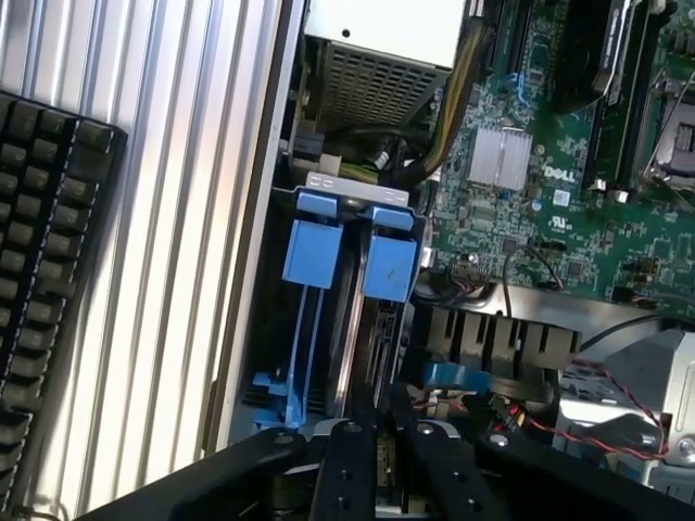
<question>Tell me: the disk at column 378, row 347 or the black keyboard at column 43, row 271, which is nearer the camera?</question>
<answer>disk</answer>
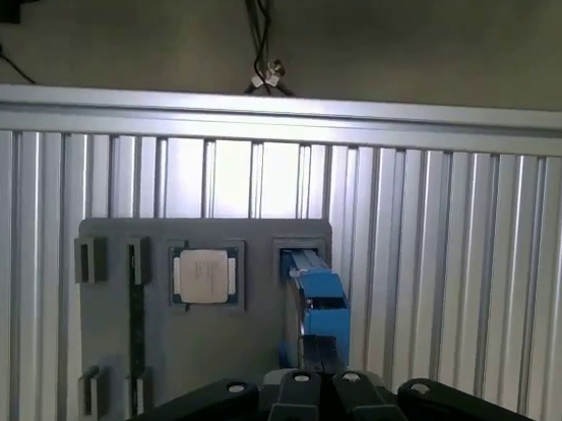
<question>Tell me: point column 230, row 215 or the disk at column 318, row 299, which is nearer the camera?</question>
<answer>disk at column 318, row 299</answer>
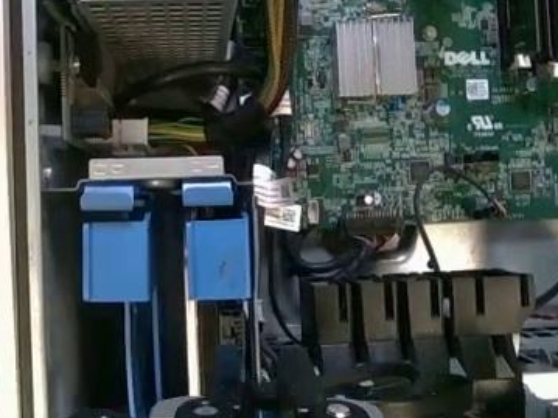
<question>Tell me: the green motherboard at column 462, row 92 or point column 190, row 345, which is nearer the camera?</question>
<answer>point column 190, row 345</answer>
